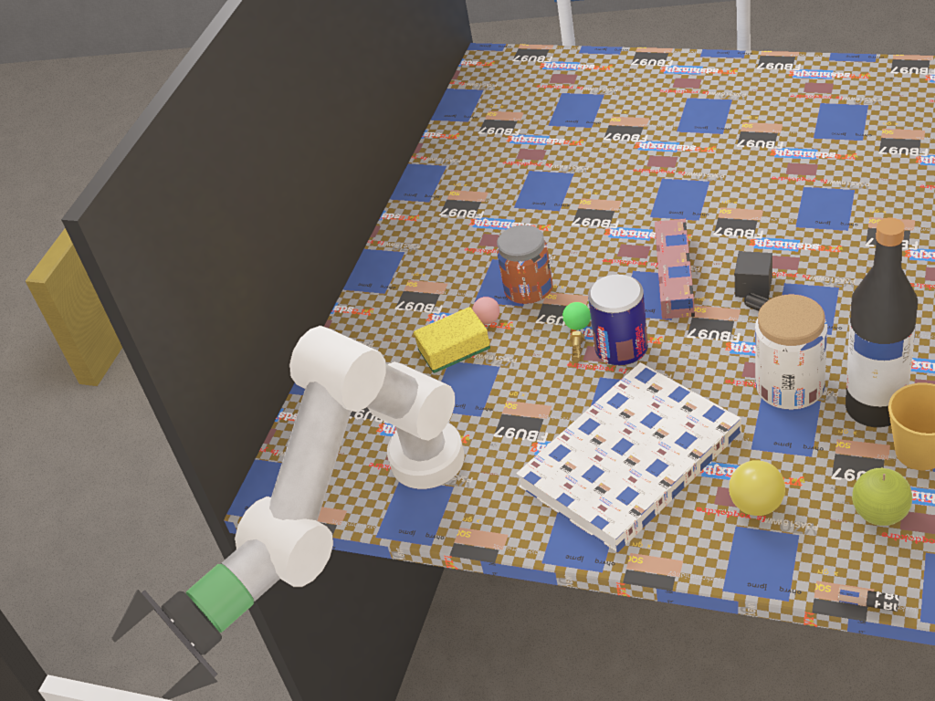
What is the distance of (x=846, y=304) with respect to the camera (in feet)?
6.063

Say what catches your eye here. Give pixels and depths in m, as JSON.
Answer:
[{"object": "jar", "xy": [791, 351], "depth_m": 1.649}, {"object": "cube", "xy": [753, 274], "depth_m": 1.852}]

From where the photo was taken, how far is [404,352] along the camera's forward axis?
6.299 ft

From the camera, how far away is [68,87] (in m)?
4.195

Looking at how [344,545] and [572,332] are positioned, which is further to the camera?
[572,332]

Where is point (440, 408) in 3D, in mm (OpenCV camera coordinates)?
(-34, 73, 1666)

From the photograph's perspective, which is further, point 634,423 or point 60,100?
point 60,100

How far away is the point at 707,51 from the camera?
7.672 ft

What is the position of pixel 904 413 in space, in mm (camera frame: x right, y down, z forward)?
(539, 77, 1641)

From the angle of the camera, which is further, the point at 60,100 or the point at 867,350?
the point at 60,100

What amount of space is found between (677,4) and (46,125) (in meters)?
1.943

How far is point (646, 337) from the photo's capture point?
1822 millimetres

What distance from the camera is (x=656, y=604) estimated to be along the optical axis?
8.219 feet

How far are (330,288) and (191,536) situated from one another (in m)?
1.017

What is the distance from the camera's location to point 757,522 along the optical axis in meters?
1.612

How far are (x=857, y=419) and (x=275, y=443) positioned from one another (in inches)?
30.55

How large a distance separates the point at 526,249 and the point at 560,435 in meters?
0.303

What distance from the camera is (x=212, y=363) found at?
1680 mm
